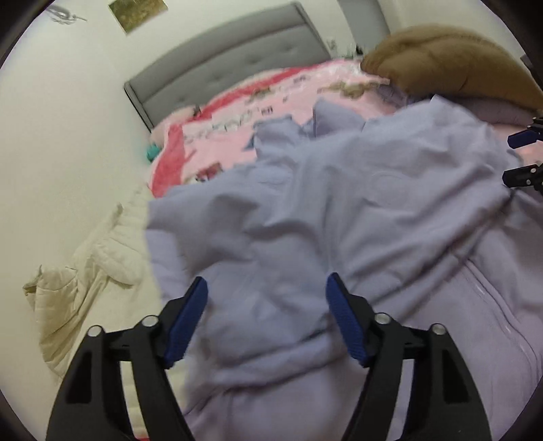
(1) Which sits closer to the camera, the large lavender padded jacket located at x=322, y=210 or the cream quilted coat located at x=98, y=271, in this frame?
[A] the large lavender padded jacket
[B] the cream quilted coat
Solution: A
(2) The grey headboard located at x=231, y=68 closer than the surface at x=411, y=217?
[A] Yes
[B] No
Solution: B
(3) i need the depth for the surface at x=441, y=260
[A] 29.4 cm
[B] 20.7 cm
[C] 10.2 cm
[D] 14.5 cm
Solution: C
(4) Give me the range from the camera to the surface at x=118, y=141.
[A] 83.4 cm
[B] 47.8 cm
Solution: A
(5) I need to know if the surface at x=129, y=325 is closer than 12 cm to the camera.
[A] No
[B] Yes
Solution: A
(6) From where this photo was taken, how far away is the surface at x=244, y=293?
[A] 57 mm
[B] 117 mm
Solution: B
